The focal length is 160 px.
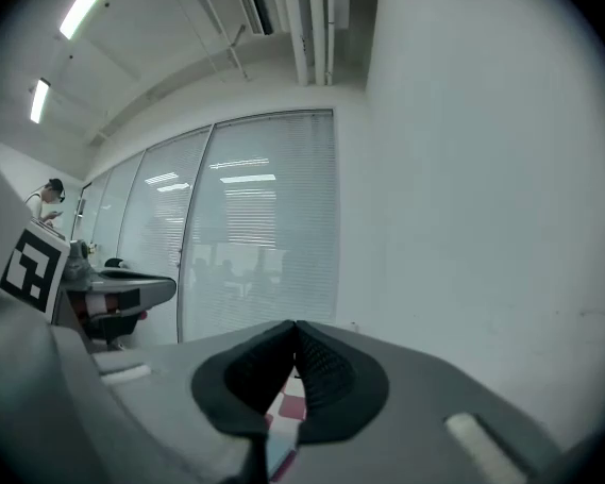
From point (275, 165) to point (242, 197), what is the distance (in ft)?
1.024

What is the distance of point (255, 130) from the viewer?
111.4cm

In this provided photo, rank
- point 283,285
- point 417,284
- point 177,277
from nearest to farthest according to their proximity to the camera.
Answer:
point 417,284 → point 283,285 → point 177,277

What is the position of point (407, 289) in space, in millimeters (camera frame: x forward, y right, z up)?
(547, 406, -183)

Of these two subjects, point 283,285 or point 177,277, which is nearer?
point 283,285

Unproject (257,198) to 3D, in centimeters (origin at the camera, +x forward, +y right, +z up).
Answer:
(99.2, -28.7, 28.2)

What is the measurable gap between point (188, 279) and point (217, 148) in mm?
1065

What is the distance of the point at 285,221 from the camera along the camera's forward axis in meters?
0.942

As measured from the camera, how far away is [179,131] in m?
1.236

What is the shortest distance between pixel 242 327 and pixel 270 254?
0.472 meters

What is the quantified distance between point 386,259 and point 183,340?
1453 millimetres

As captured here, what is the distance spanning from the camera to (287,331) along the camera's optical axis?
9.7 cm

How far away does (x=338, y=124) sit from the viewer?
1.001 metres

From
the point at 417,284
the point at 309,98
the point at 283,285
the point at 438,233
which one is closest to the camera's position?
the point at 438,233

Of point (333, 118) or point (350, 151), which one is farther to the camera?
point (333, 118)

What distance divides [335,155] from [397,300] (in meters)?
0.917

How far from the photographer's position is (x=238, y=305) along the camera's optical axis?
886 mm

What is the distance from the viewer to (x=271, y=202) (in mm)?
975

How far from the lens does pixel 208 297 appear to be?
0.919m

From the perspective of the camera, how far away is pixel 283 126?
1088 millimetres

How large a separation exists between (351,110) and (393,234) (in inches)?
40.84

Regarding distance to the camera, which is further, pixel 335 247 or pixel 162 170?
pixel 162 170

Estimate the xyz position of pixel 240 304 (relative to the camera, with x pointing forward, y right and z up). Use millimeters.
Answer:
(886, -367, -377)
